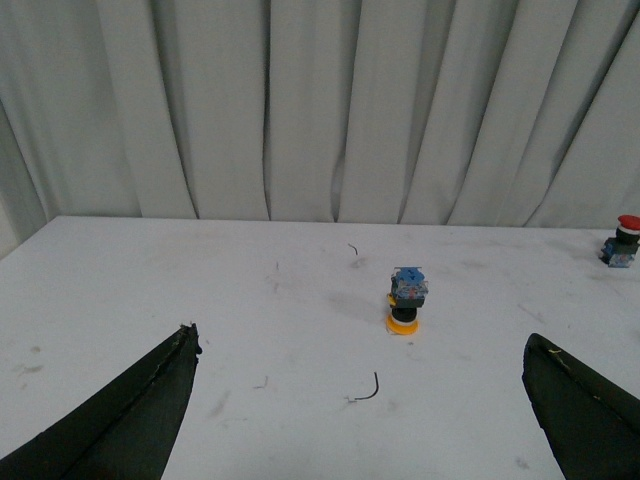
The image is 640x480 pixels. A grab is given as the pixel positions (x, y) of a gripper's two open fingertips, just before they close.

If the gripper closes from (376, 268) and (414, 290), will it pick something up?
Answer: No

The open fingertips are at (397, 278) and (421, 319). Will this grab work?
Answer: Yes

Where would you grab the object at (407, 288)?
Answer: [[380, 292], [434, 303]]

